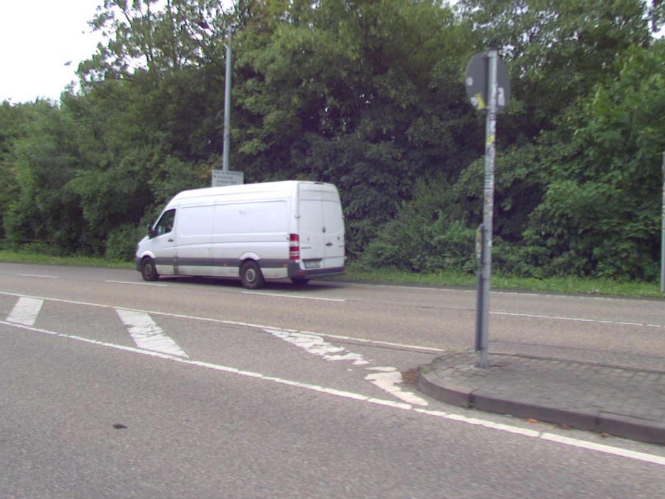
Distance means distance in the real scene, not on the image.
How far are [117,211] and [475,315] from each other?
770 inches

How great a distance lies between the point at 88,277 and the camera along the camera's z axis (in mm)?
20367

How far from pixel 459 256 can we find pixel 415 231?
4.87 feet

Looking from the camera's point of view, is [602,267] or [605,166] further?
[605,166]

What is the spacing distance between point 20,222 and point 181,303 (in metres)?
25.1

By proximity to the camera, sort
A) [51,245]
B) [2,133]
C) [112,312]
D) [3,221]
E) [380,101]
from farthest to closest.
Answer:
1. [2,133]
2. [3,221]
3. [51,245]
4. [380,101]
5. [112,312]

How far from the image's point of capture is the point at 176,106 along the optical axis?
2360 cm

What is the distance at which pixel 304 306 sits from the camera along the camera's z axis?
11.2m

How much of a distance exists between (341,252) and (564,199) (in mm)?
5191

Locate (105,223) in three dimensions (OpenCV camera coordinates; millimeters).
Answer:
(-10869, -1245, 28672)

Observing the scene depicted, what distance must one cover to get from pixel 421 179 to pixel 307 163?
374 cm

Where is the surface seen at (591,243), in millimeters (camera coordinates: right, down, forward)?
(6253, -138, 14166)

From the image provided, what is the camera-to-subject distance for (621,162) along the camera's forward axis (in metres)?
13.0

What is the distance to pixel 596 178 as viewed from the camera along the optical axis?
14.2 m

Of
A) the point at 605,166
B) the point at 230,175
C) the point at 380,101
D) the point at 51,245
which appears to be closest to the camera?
the point at 605,166

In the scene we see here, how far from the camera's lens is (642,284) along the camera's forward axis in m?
12.5

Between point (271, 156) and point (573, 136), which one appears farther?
point (271, 156)

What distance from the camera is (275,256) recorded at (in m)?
13.8

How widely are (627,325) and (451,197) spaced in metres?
8.51

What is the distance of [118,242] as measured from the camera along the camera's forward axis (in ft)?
82.6

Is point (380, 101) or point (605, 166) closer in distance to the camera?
point (605, 166)

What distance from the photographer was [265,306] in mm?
11321

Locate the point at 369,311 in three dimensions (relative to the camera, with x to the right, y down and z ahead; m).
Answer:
(0.65, 1.05, 10.37)
